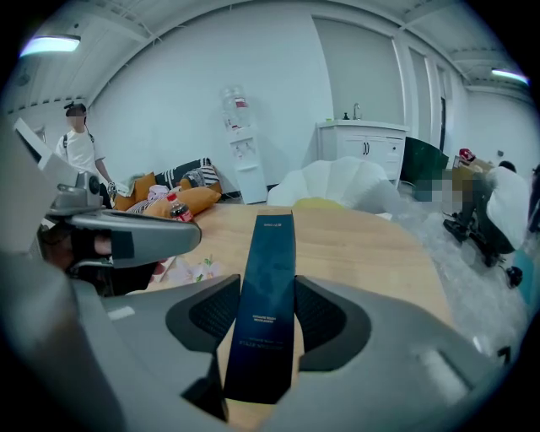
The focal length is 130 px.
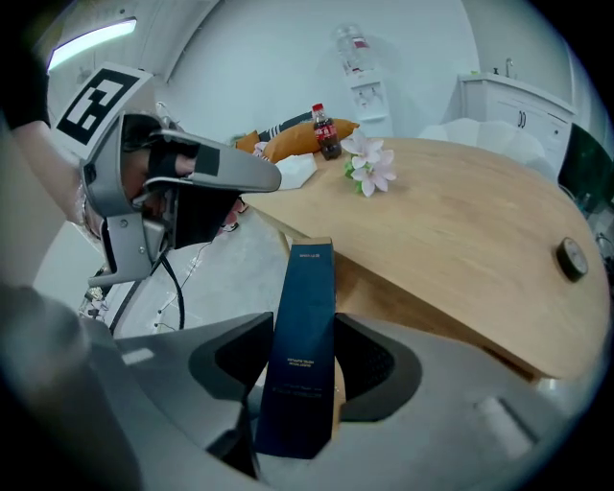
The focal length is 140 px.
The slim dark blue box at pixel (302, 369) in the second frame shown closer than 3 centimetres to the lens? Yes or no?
no
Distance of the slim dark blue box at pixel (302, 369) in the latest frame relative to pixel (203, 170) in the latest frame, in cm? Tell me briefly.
About 14.1 centimetres apart.
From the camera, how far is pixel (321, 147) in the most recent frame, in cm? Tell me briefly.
Around 36.7 centimetres.
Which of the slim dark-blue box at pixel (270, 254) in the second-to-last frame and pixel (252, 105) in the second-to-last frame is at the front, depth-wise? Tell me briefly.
I'd say the slim dark-blue box at pixel (270, 254) in the second-to-last frame.
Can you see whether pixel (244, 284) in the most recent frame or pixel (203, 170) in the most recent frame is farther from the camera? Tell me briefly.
Pixel (244, 284) in the most recent frame.
